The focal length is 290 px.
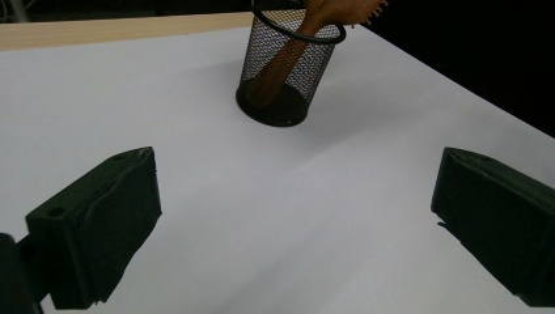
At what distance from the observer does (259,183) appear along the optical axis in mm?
239

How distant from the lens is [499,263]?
0.07 meters

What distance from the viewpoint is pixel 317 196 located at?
0.25 meters

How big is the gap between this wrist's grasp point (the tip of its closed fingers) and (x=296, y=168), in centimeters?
15.2

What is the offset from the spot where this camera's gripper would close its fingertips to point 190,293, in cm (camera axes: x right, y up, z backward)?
(-6.1, -7.9, -5.6)

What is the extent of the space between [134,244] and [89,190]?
0.02 metres

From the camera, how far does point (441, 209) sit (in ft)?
0.29

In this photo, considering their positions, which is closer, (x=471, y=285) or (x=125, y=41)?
(x=471, y=285)

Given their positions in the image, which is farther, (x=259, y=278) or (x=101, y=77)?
(x=101, y=77)

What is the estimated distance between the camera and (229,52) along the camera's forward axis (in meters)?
0.38

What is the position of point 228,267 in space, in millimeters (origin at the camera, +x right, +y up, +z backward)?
(-32, -72, -184)

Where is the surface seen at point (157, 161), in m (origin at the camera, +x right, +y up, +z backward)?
(-0.096, -0.003, -0.227)

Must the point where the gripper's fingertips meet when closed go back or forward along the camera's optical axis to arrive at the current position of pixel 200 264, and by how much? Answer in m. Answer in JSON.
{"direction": "forward", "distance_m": 0.069}

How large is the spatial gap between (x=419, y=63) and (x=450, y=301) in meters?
0.46

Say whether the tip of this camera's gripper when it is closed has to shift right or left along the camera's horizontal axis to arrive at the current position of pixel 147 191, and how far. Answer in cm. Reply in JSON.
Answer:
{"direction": "left", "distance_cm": 4.8}

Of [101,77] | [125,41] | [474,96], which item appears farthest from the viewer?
[474,96]

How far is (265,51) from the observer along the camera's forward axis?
251mm

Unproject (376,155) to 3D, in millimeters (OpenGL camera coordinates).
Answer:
(107, 2, -309)

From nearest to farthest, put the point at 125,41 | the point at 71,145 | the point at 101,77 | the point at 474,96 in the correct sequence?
the point at 71,145 → the point at 101,77 → the point at 125,41 → the point at 474,96

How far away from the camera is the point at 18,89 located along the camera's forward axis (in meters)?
0.24

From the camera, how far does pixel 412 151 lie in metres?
0.33

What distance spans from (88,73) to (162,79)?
0.07m

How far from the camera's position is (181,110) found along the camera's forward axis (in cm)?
27.6

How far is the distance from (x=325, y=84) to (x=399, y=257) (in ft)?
0.80

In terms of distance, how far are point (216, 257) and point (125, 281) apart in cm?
5.4

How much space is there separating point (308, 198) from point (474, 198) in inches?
6.65

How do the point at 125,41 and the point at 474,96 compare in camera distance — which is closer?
the point at 125,41
